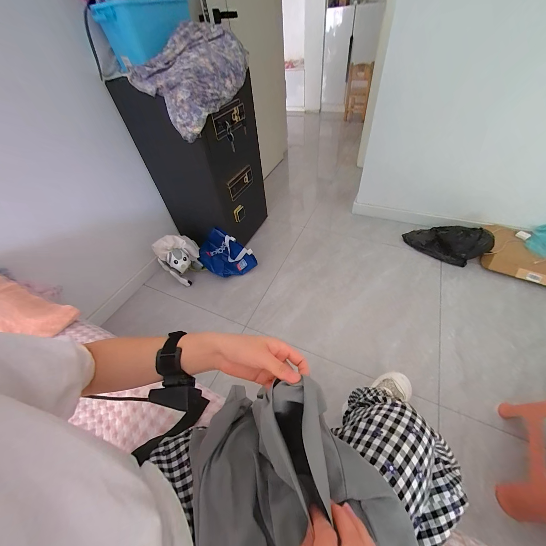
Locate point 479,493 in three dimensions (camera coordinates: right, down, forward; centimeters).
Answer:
(60.0, 63.9, 66.6)

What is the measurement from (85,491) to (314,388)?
240 mm

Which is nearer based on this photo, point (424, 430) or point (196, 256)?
point (424, 430)

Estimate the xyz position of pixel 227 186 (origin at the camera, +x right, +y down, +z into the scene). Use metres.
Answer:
(-0.227, -0.436, 1.155)

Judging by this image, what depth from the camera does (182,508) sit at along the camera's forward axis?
0.293 metres

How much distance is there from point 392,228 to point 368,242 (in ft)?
0.644

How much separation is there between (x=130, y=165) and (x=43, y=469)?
134.4 centimetres

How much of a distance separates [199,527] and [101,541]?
0.109m

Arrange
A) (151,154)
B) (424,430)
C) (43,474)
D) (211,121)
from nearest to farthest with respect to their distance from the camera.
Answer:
(43,474) < (424,430) < (211,121) < (151,154)

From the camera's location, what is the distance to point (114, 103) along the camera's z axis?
0.929m

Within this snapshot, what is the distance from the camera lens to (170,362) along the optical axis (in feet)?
1.047

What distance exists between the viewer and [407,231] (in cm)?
146.6

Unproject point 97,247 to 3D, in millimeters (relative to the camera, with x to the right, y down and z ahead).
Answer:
(-1097, -159, 1436)

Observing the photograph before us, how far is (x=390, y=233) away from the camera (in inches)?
58.26

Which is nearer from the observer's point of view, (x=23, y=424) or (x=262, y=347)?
(x=23, y=424)

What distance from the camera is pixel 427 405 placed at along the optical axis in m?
0.844

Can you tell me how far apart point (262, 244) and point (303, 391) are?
128.3 centimetres

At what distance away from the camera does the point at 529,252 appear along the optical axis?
1.171 metres

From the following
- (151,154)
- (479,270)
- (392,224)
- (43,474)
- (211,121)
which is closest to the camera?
(43,474)

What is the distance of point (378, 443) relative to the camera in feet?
0.972

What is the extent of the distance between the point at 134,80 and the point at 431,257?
1612 millimetres

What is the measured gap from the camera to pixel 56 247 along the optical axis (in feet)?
4.469

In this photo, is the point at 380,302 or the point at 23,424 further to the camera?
the point at 380,302
